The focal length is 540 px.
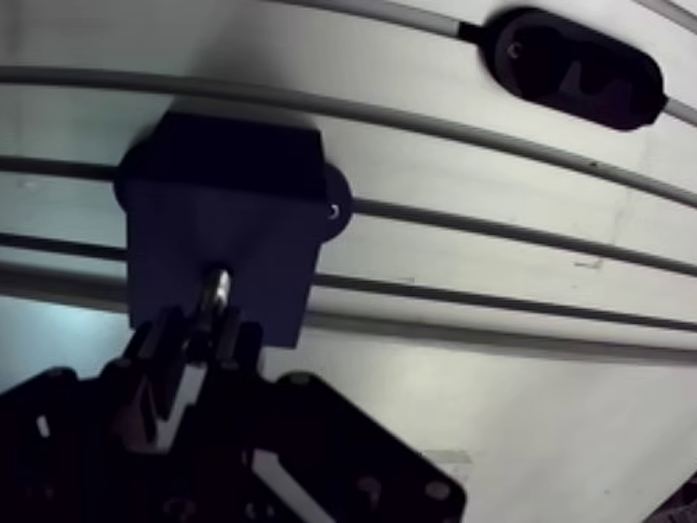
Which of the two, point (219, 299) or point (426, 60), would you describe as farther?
point (426, 60)

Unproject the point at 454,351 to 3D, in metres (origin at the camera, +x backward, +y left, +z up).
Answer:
(-0.330, -0.067, -0.056)

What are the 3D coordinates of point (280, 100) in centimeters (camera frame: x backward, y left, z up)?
(-24.2, 3.1, 7.6)

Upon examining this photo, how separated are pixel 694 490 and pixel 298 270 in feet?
2.057

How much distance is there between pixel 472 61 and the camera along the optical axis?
0.767 feet

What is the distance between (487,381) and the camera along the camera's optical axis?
351 millimetres

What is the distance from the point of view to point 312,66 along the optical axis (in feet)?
0.751

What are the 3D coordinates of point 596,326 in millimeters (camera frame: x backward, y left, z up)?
(-348, -177, -44)

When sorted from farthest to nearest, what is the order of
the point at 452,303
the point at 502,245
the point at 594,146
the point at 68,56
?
the point at 452,303, the point at 502,245, the point at 594,146, the point at 68,56

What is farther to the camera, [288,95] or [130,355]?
[288,95]

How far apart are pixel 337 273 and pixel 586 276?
0.161 m

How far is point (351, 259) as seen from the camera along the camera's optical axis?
293 millimetres

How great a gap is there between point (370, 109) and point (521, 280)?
14.1cm

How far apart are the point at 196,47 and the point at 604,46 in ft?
0.631

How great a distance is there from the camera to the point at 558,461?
0.430 m

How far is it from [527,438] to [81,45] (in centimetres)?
41.0

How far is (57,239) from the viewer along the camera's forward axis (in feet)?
0.866

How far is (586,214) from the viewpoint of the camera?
290mm

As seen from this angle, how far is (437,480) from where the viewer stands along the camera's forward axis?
96mm

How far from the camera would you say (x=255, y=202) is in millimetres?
188

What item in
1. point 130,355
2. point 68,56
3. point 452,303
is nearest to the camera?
point 130,355

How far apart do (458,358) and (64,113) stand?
0.883ft
